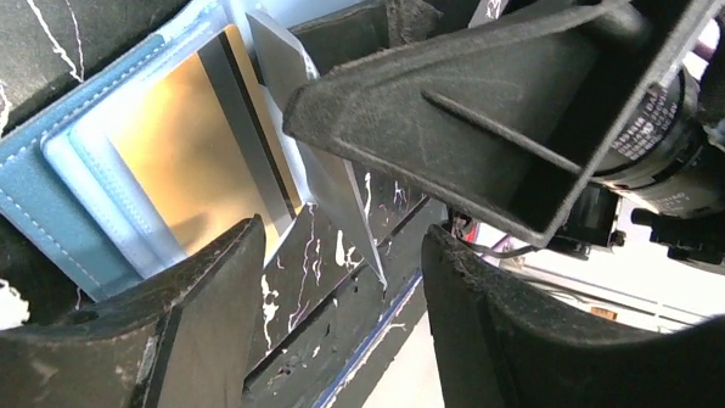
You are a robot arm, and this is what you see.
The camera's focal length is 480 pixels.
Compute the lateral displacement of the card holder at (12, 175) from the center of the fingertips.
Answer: Around 7.5 cm to the left.
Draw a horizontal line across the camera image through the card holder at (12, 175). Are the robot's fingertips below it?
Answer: Yes.
